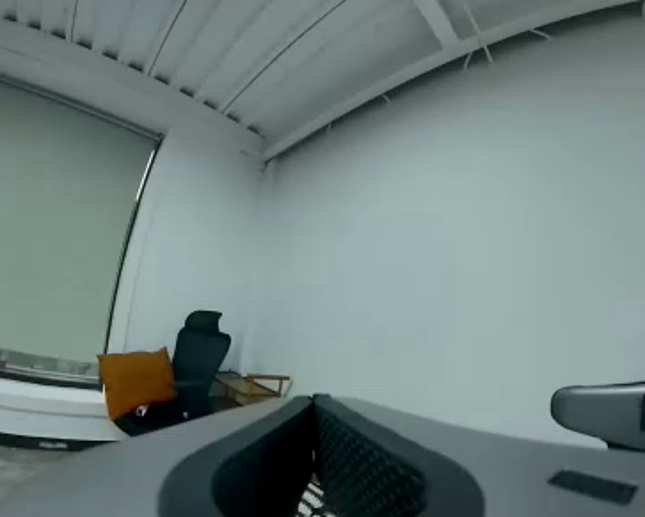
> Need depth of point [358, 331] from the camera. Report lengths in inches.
58.0 inches
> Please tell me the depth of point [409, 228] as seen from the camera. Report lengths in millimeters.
1419 millimeters
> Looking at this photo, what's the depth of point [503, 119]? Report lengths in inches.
46.1 inches
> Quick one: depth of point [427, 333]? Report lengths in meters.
1.210 meters
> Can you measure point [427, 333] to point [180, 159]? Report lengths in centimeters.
217.7 centimeters
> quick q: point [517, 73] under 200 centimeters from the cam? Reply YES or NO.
YES
